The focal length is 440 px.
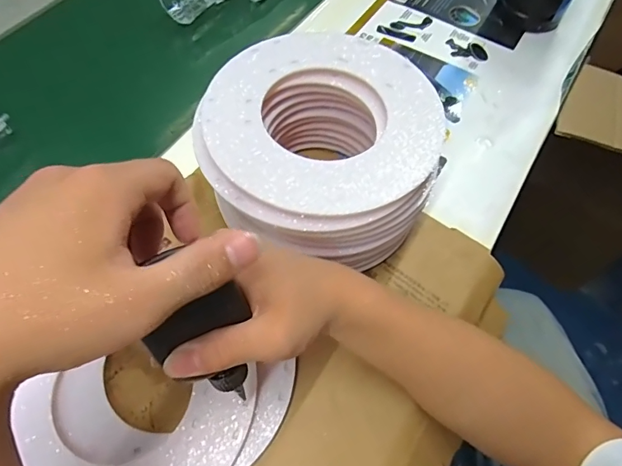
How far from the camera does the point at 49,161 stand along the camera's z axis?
59.0 cm

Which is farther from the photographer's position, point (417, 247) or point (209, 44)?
point (209, 44)

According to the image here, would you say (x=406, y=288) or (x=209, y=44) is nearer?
(x=406, y=288)

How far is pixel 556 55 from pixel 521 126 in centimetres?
15.4

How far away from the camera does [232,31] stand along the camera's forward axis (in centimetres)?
61.5

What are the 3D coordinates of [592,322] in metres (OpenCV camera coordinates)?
(0.754, 0.239, 1.178)

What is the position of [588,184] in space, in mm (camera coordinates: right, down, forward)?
(629, -111, 995)

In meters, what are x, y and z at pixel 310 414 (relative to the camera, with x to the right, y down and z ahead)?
(0.000, 0.140, 0.339)

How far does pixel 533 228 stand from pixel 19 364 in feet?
3.93

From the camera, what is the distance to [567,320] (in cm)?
118.7

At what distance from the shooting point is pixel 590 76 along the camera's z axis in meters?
0.73

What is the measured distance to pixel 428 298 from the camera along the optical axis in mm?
397

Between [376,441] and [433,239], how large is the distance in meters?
0.19

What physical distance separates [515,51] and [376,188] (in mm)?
389

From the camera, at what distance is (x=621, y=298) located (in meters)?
1.18

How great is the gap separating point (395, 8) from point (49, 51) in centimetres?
46.3

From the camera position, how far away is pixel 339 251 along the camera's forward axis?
0.35 metres

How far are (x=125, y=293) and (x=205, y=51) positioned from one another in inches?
20.67

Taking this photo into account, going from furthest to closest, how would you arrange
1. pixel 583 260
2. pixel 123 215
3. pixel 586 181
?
pixel 583 260 > pixel 586 181 > pixel 123 215

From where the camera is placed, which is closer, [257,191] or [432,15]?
[257,191]

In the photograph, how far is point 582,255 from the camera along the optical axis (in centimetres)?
113.2

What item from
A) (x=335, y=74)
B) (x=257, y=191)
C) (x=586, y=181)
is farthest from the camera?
(x=586, y=181)

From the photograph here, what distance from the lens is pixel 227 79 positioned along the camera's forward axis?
0.37m
